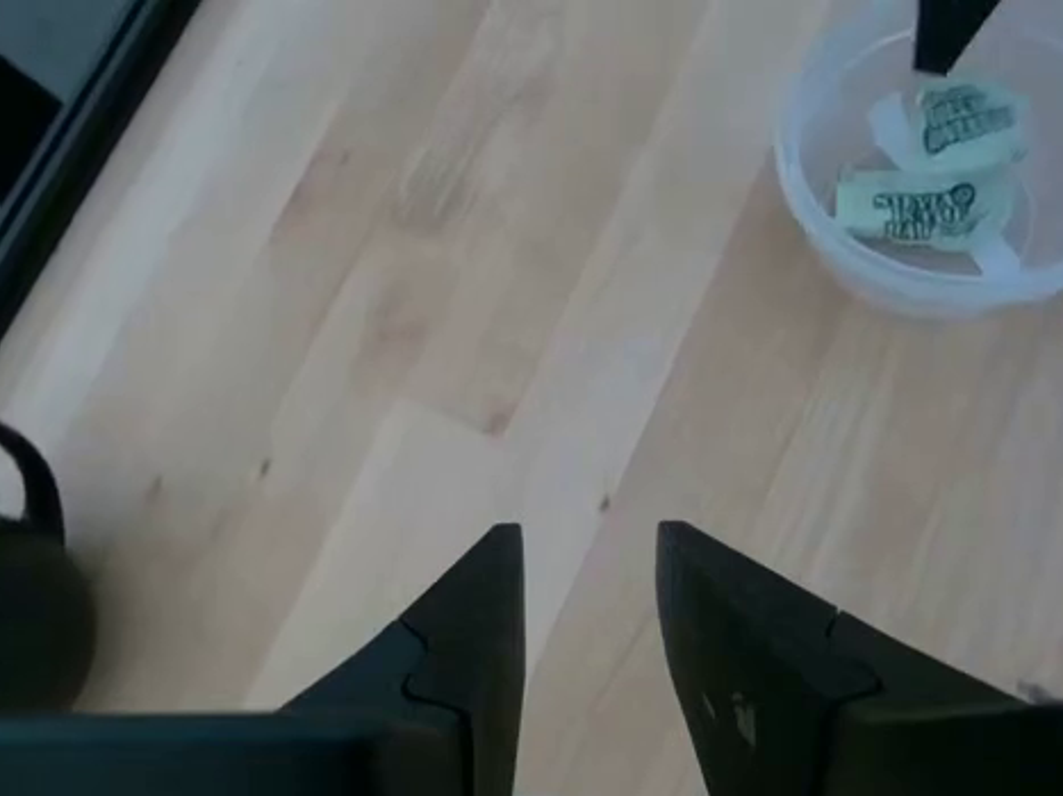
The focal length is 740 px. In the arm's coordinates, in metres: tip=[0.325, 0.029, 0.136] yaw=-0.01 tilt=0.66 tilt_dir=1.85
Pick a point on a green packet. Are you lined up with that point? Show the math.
Green packet: at (943, 212)
Spot straight below the gripper: (641, 593)
Error right in the image ≈ 0.106 m
Error up in the image ≈ 0.122 m
Image right, in the arm's axes = (cos(yaw), sin(yaw)) = (cos(-0.01), sin(-0.01)) = (1.000, -0.010)
Image up, in the arm's axes = (-sin(yaw), cos(yaw)) = (0.010, 1.000)
Move = error right * image right + error up * image up = 0.106 * (1.000, -0.010) + 0.122 * (0.010, 1.000) = (0.107, 0.121) m
Goal = tip + move = (0.325, 0.029) + (0.107, 0.121) = (0.432, 0.150) m
Distance to move = sqrt(0.107^2 + 0.121^2) = 0.162 m
Lined up (within 0.02 m)? 0.162 >= 0.02, so no
